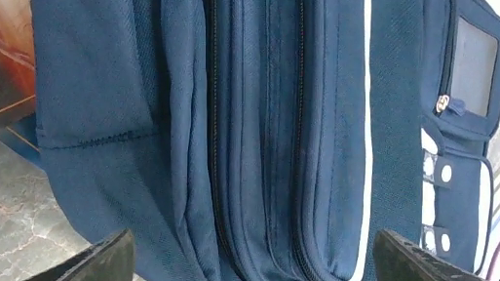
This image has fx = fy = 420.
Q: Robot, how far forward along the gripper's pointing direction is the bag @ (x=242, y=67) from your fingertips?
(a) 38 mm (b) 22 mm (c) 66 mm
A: c
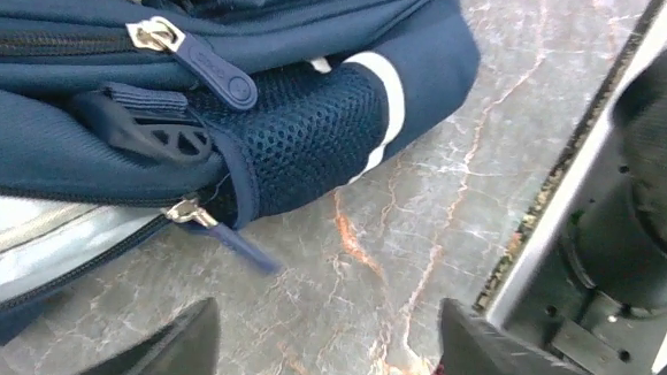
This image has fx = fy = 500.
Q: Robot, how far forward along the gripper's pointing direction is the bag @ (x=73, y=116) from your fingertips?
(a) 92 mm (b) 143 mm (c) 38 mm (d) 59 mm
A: d
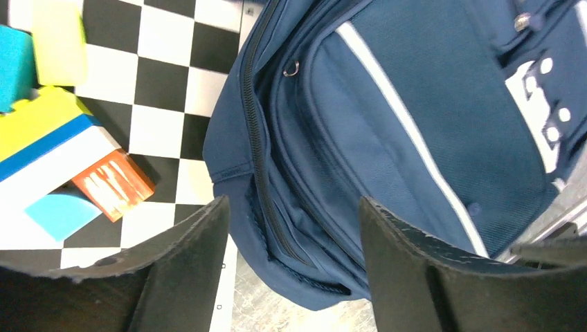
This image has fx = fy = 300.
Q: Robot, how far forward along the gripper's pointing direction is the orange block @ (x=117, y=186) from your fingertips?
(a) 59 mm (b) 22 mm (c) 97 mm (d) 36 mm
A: d
